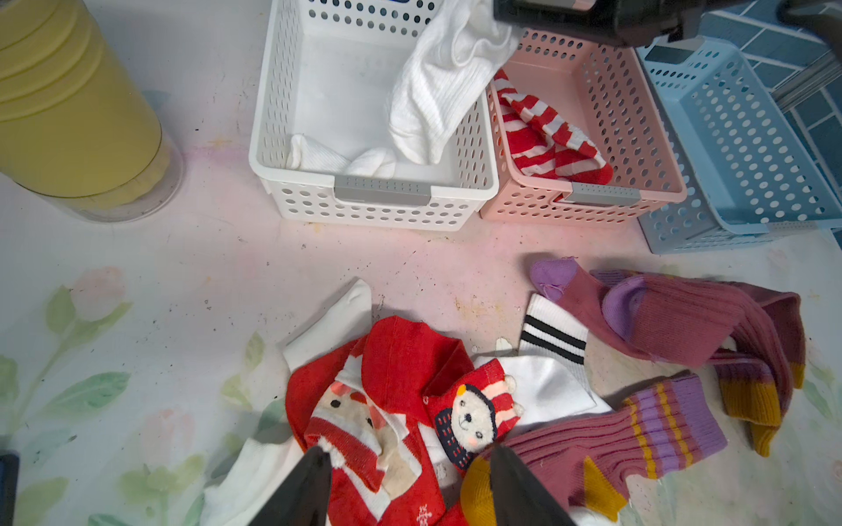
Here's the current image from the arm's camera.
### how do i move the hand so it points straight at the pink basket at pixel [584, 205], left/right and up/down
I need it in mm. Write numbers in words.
Right one hundred eighty-eight millimetres and up thirteen millimetres.

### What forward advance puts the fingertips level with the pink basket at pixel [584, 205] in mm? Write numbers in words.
Two hundred fifty-seven millimetres.

